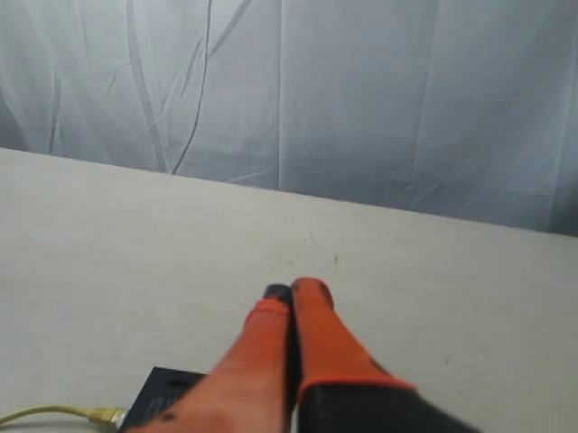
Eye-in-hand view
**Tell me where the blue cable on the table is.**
The cable is yellow, at the lower left.

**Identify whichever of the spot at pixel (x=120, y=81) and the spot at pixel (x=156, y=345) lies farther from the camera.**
The spot at pixel (x=120, y=81)

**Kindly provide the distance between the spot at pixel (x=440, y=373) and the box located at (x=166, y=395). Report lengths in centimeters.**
Roughly 23.6 cm

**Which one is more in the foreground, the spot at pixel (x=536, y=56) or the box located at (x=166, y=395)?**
The box located at (x=166, y=395)

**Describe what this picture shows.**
Orange gripper fingers reach over a pale, mostly bare tabletop with a dark object and a yellow cable at the lower left, in front of a hanging grey sheet.

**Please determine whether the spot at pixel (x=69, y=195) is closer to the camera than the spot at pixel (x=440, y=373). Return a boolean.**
False

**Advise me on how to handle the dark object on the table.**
Move it gently and avoid tugging the cable next to it.

